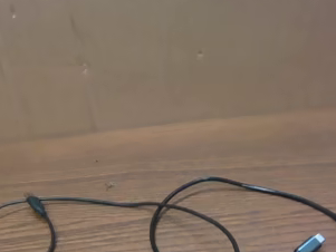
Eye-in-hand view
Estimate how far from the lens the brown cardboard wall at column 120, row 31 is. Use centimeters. ~58.3 centimeters.
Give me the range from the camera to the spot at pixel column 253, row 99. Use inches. ~24.3 inches.
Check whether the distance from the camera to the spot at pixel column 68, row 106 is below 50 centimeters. No.
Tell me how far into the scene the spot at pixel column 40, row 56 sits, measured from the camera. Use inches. ~23.6 inches.
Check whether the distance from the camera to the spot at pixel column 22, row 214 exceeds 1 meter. No.
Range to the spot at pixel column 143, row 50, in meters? ~0.593 meters.
